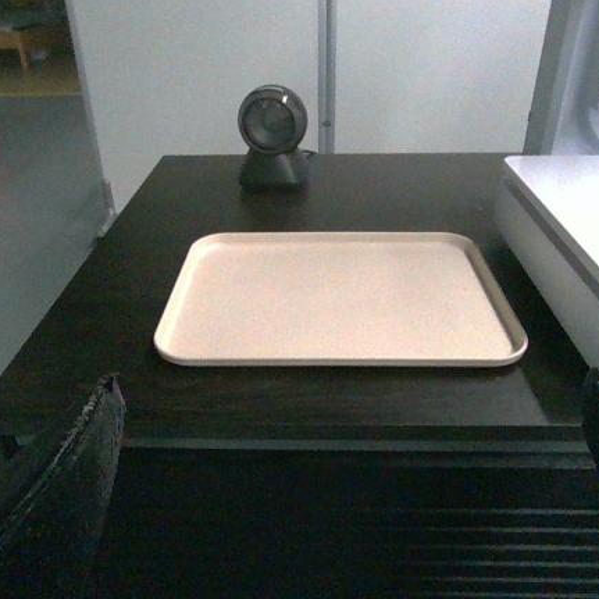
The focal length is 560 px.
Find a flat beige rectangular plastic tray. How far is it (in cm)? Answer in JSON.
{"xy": [341, 299], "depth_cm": 52.4}
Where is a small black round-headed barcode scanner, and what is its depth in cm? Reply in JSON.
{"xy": [274, 136], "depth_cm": 74.4}
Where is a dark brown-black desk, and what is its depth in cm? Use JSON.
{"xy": [300, 412], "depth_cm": 40.0}
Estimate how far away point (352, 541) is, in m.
0.443
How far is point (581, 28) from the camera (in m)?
0.608
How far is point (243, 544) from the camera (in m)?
0.447
